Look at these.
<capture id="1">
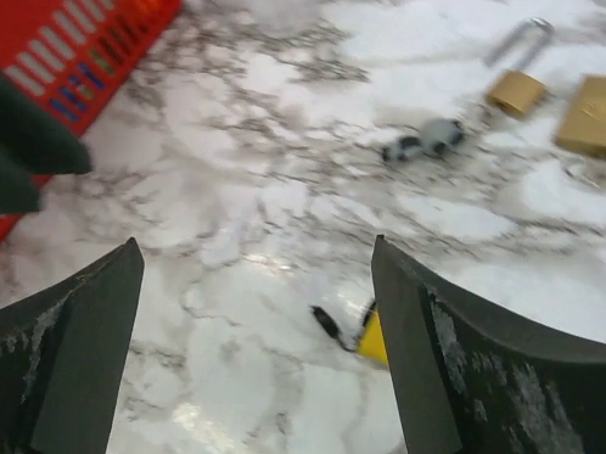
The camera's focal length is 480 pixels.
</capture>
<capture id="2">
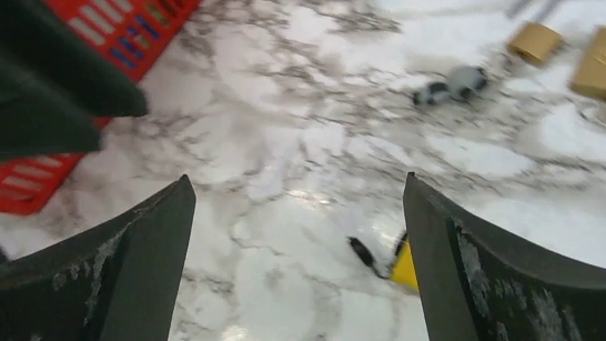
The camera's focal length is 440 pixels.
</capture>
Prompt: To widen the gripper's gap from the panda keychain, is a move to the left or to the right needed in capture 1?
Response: left

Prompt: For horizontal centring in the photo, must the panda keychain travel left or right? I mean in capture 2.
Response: left

